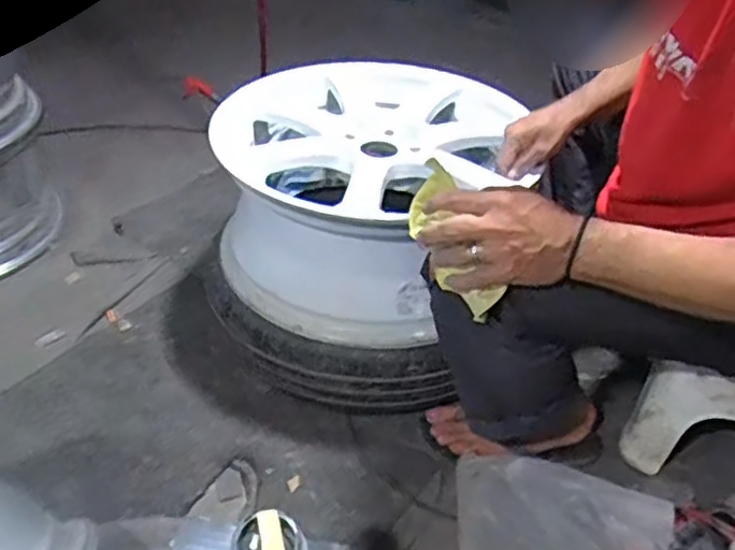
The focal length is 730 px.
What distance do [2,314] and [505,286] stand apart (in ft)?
3.00

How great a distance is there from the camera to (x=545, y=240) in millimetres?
677

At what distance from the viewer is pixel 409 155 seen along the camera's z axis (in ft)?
3.46

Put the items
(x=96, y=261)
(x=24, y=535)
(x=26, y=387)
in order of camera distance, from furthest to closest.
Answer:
(x=96, y=261) → (x=26, y=387) → (x=24, y=535)

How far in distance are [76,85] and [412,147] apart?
4.393 feet

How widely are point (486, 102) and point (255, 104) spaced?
36.1 centimetres

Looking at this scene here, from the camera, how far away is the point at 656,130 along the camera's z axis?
768 mm

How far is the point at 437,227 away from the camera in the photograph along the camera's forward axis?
2.271 ft

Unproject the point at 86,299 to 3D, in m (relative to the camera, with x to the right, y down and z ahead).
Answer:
(-0.481, 0.041, 1.258)

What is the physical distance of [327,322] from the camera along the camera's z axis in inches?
40.11

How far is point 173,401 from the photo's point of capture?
1.09 meters

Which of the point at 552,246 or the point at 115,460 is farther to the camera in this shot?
the point at 115,460

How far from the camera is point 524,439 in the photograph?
928 millimetres

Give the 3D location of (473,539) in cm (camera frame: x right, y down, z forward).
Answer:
(12.1, 30.2, 83.6)

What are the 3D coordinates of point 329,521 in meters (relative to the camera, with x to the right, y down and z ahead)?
(-0.050, 0.325, 0.968)

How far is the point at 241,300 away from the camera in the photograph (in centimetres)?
107.2

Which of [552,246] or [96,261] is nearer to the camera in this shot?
[552,246]

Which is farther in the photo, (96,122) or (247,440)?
(96,122)

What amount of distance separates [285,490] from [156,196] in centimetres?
82.6

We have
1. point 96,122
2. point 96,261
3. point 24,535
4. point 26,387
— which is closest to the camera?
point 24,535

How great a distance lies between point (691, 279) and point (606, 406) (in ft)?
1.90

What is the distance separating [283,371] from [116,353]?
287mm

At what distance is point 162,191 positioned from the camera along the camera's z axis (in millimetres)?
1582
